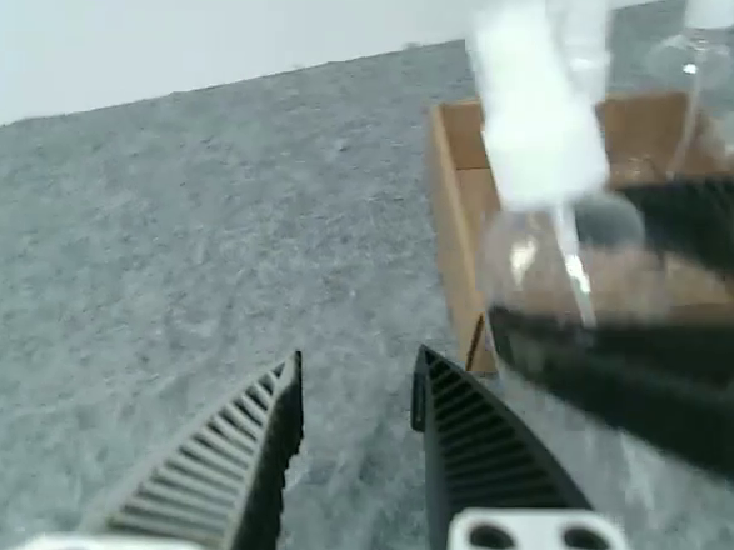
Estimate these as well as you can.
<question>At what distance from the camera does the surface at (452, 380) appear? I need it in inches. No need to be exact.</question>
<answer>About 5 inches.</answer>
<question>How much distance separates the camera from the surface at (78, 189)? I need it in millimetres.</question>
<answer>378 millimetres from the camera.</answer>
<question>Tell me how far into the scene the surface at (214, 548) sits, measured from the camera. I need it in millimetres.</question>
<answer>I'd estimate 75 millimetres.</answer>
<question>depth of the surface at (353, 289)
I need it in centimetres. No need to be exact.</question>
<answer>Looks like 30 centimetres.</answer>
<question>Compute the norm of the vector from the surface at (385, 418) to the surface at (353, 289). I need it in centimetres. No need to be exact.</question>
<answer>About 8 centimetres apart.</answer>
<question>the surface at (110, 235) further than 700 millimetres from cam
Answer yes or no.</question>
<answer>No</answer>
